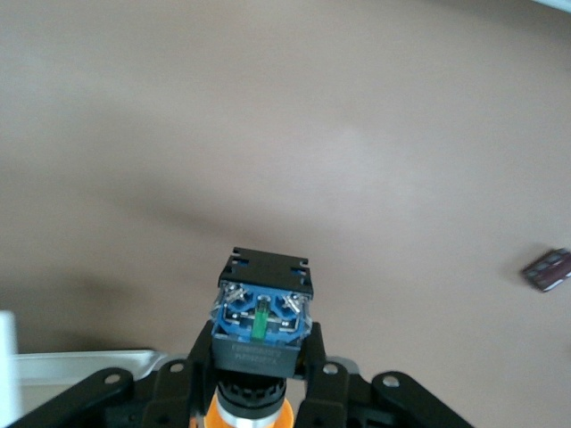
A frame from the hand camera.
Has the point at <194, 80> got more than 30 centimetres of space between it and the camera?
yep
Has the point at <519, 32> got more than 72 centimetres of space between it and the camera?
nope
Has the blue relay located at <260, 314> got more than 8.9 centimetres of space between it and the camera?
yep
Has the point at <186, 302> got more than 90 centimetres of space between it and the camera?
nope
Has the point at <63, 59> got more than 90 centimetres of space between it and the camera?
nope
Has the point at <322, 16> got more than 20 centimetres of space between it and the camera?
yep
